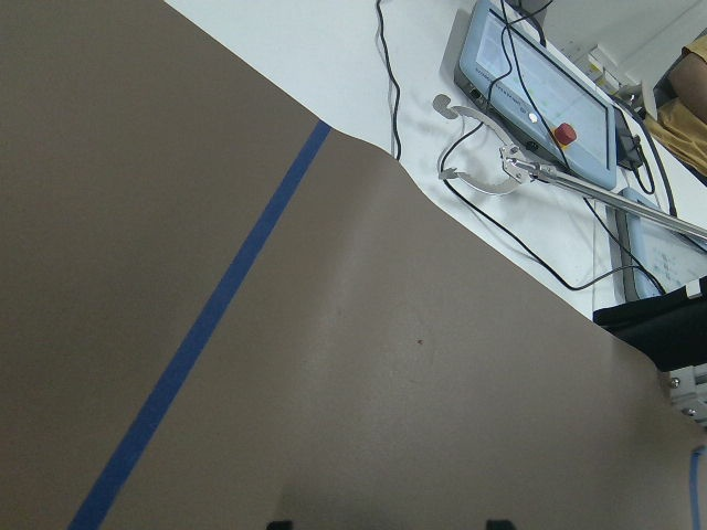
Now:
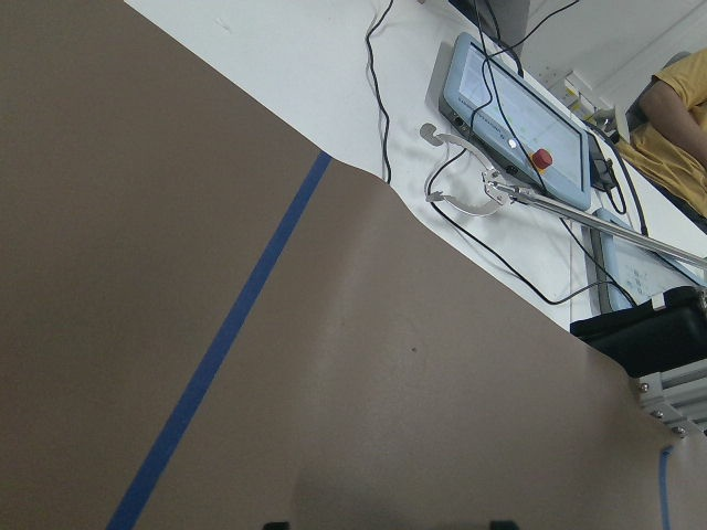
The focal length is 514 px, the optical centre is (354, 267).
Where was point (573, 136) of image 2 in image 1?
[599, 110]
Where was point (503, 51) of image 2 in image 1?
[523, 18]
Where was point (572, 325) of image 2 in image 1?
[596, 313]
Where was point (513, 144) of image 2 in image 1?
[534, 118]
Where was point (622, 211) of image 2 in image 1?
[650, 191]
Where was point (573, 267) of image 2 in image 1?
[597, 251]
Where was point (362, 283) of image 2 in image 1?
[363, 267]
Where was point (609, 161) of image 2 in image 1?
[636, 138]
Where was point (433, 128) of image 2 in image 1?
[447, 100]
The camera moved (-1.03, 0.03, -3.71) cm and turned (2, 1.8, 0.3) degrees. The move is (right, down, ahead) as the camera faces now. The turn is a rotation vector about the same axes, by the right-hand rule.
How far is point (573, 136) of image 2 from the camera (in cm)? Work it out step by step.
Same point in image 1: (599, 110)
Lens distortion: small
Corrected for the turn = (599, 110) rotated by (-2, -1.8, -0.3) degrees = (576, 130)
Shift in y = 130 - 136 = -6 px, too small to triangulate
Estimated depth: about 89.5 cm
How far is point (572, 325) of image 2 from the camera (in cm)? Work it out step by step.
Same point in image 1: (596, 313)
Lens distortion: small
Corrected for the turn = (596, 313) rotated by (-2, -1.8, -0.3) degrees = (578, 329)
Shift in x = 578 - 572 = 6 px, too small to triangulate
Estimated depth: about 54.6 cm
